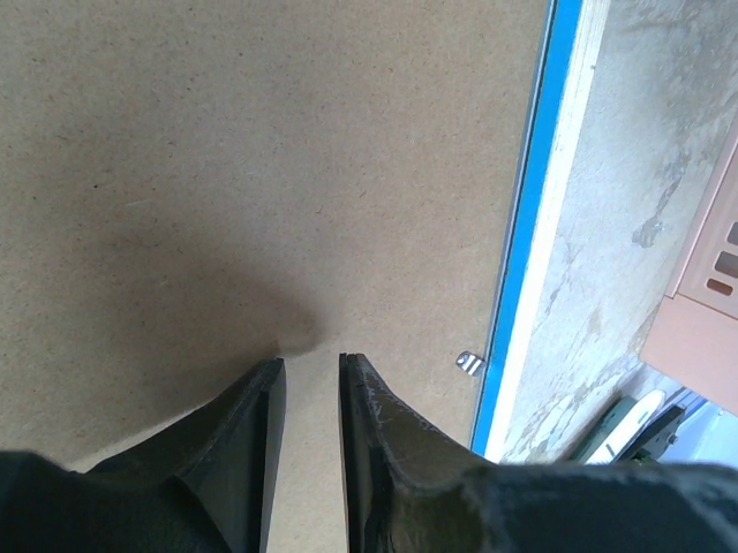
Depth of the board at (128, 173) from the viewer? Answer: 10.2 cm
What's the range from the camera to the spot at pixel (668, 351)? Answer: 37.3 cm
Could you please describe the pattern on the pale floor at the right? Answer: The pale grey floor has uneven, marble-like streaks and darker blotches.
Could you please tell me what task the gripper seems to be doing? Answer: Picking up a small metal part
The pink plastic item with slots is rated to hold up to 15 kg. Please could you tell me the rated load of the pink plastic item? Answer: 15 kg
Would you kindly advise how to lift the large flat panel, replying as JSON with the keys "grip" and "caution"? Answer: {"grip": "hold it by opposite edges", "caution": "clear loose items off it first and keep it level"}
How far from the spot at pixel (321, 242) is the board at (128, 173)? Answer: 5.4 cm
